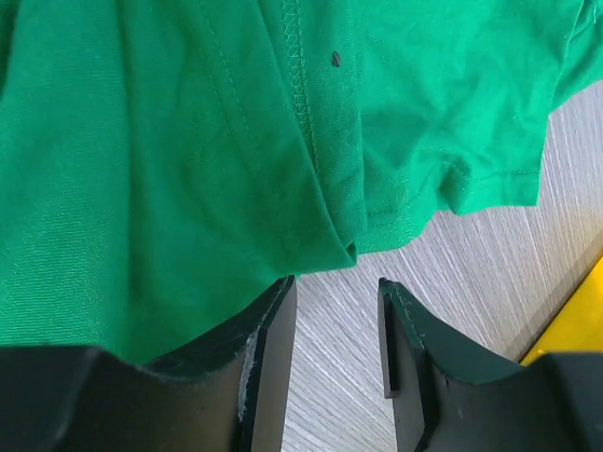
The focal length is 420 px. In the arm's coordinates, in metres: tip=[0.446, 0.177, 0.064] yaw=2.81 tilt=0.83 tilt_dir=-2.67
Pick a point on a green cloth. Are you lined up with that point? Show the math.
Green cloth: at (192, 154)
Going straight down, the gripper lands at: (276, 256)
Offset right in the picture: about -0.041 m
Offset up in the picture: about 0.049 m
Picture right, in the arm's axes = (cos(yaw), sin(yaw)) = (cos(2.81), sin(2.81)) = (-0.946, 0.326)
Picture up, in the arm's axes = (-sin(yaw), cos(yaw)) = (-0.326, -0.946)
Move = offset right * picture right + offset up * picture up = -0.041 * (-0.946, 0.326) + 0.049 * (-0.326, -0.946) = (0.023, -0.060) m
New position = tip + move = (0.446, 0.177) + (0.023, -0.060) = (0.469, 0.117) m
Length of the move = sqrt(0.023^2 + (-0.060)^2) = 0.064 m
Lined up (within 0.02 m)? 0.064 >= 0.02, so no
